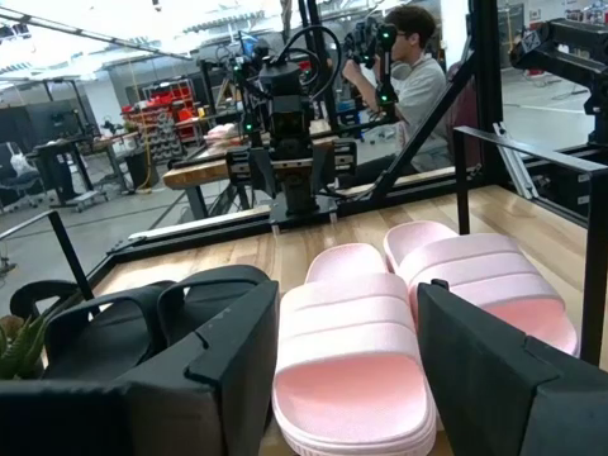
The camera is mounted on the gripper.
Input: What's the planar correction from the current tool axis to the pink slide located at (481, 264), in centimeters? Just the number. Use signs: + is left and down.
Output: (-10.7, 6.6)
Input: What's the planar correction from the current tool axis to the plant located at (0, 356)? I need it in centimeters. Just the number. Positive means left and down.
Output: (27.4, 15.8)
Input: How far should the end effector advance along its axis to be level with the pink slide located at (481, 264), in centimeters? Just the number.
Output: 17.2
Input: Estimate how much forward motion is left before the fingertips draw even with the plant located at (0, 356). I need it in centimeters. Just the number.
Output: 18.5
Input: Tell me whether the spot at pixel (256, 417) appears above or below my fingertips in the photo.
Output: below
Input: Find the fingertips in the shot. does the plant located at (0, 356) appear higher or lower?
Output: lower
